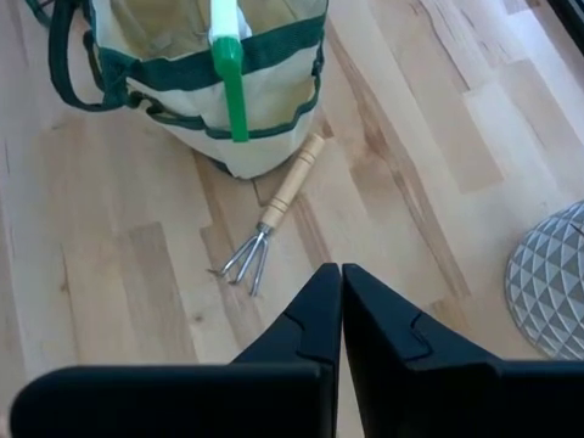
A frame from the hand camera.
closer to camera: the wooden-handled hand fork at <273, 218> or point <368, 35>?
The wooden-handled hand fork at <273, 218>.
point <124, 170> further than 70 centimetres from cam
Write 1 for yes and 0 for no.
0
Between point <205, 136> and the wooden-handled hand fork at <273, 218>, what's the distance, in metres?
Approximately 0.102 metres.
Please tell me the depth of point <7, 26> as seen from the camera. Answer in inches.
Approximately 16.6 inches.
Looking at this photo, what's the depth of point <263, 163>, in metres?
Approximately 0.326 metres.
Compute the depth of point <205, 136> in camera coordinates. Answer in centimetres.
Approximately 26.6 centimetres.
